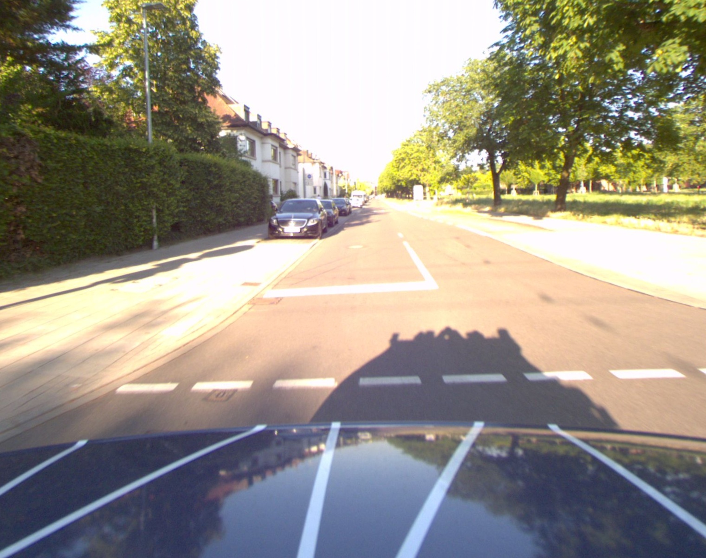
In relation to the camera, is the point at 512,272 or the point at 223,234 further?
the point at 223,234

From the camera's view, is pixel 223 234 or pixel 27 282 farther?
pixel 223 234

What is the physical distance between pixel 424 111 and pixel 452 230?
1666 centimetres

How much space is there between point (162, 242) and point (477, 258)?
29.9 feet

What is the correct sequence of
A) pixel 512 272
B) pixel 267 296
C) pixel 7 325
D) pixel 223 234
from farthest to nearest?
pixel 223 234
pixel 512 272
pixel 267 296
pixel 7 325

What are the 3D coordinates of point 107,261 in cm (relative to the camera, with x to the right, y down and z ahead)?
(-606, -44, 1024)

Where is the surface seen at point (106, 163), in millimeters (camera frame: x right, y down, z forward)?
(-5815, -2699, 9399)

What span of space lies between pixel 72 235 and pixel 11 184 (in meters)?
1.92

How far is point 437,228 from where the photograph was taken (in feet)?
58.8

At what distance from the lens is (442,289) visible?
7341 millimetres

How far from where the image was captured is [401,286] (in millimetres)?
7827

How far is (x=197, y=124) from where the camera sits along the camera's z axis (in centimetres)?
1918

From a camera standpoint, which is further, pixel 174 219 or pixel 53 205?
pixel 174 219

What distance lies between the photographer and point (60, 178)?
26.2 feet

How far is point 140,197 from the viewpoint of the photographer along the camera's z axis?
36.0 feet

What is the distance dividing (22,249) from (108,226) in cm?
222

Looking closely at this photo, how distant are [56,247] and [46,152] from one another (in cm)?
193

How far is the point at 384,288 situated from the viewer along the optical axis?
7.68 metres

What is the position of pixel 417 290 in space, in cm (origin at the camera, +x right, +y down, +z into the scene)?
(108, 16, 736)

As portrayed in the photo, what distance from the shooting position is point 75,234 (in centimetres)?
863

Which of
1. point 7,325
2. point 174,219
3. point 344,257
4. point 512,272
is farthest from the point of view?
point 174,219

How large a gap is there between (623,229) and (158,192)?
47.0ft

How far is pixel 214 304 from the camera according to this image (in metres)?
7.02
